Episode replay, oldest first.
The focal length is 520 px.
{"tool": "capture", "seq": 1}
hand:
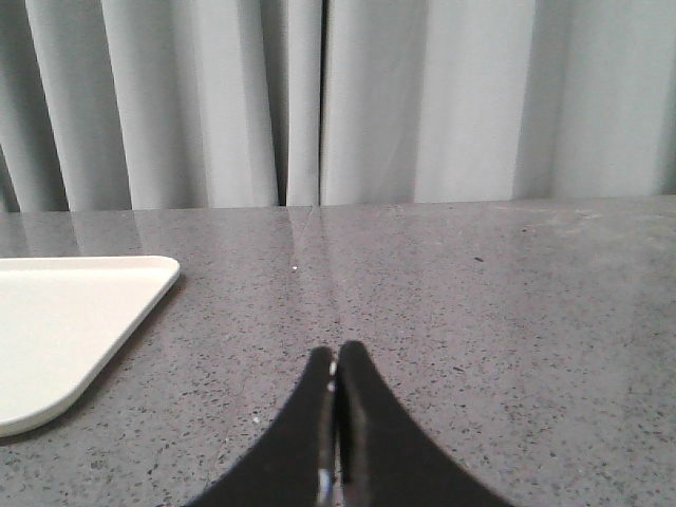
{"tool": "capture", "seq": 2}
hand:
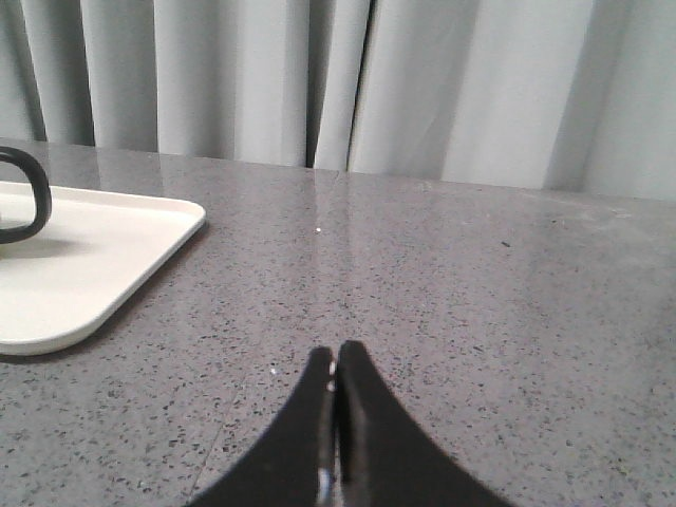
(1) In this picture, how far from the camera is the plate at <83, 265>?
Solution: 35.5 cm
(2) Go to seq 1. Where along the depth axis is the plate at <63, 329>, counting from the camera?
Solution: 36.4 cm
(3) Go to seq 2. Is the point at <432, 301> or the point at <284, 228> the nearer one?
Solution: the point at <432, 301>
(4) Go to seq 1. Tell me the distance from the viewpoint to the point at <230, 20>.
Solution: 57.1 cm
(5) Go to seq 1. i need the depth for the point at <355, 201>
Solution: 64.8 cm
